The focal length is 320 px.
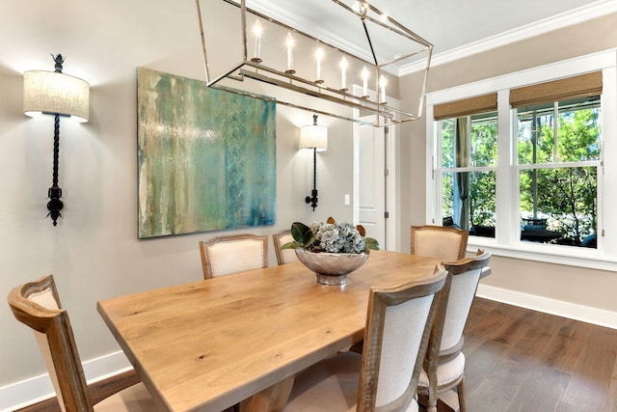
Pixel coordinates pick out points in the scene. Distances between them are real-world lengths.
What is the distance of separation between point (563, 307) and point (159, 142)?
4.01 metres

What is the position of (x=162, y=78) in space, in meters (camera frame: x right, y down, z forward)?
(-1.04, -0.91, 2.28)

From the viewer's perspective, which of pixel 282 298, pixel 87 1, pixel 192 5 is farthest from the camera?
pixel 192 5

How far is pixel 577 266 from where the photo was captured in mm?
3133

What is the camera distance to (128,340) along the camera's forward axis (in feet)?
3.33

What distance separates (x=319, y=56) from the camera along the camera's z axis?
1.69 m

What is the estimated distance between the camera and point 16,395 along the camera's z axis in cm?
181

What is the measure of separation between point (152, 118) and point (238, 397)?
203 cm

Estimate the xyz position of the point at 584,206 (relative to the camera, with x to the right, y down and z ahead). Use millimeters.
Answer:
(2735, 0, 3160)

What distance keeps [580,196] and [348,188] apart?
91.0 inches

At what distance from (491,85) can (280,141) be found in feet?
8.37

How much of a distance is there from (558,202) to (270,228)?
2.98 metres

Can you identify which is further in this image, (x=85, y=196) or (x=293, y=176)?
(x=293, y=176)

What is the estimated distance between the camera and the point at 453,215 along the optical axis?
413cm

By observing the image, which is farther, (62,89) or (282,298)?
(62,89)

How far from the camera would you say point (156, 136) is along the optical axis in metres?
2.25

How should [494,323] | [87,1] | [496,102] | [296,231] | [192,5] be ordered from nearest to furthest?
[296,231] → [87,1] → [192,5] → [494,323] → [496,102]

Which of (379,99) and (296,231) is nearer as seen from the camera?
(296,231)

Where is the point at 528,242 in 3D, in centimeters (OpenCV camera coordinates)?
(242, 40, 351)

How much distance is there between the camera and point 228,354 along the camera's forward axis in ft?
3.05

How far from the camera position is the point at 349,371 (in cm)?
131

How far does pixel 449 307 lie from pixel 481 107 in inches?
128

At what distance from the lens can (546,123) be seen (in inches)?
132
